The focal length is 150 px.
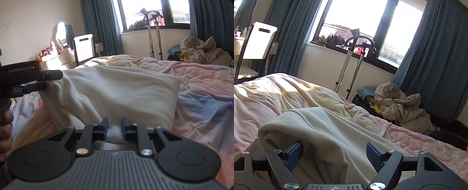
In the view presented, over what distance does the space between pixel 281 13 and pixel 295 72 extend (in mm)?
839

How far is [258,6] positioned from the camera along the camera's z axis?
127.4 cm

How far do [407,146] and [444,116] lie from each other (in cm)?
169.5

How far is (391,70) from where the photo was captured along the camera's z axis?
5.938 ft

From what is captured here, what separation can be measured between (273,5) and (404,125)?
6.943 feet

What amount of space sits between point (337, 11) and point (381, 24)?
0.62 meters

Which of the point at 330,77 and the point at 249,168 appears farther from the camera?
the point at 330,77

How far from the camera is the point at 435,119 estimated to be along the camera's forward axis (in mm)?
1762

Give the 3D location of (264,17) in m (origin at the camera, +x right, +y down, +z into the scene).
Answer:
(-1.105, -1.075, 1.503)

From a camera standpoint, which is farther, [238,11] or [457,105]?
[457,105]

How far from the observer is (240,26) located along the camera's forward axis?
3.707 ft

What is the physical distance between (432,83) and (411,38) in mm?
652

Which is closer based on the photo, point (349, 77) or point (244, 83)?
point (244, 83)

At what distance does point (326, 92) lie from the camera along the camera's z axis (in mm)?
584

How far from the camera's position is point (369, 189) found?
5.7cm

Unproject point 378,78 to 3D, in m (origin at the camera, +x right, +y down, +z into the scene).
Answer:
(0.338, -0.207, 1.791)

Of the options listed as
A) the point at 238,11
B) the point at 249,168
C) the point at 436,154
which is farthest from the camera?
the point at 238,11

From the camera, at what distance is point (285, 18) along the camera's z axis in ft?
5.13

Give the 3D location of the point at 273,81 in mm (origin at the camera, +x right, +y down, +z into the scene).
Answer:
(-293, -57, 502)

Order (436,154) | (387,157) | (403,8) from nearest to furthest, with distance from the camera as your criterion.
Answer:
(387,157) < (436,154) < (403,8)

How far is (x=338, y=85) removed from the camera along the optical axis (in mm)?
1516

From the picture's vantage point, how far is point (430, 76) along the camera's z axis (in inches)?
66.22

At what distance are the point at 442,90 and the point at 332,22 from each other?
5.776ft
